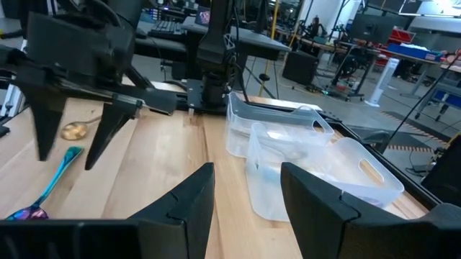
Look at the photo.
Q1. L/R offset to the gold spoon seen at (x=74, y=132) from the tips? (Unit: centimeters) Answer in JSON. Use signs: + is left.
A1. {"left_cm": 27.0}

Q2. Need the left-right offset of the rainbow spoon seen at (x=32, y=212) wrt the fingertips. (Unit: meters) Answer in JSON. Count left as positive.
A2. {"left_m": 0.211}

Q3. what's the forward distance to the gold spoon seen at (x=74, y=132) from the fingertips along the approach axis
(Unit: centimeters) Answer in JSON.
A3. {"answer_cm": 26.6}

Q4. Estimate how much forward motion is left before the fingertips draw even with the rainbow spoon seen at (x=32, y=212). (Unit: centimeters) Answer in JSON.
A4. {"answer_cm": 9.5}

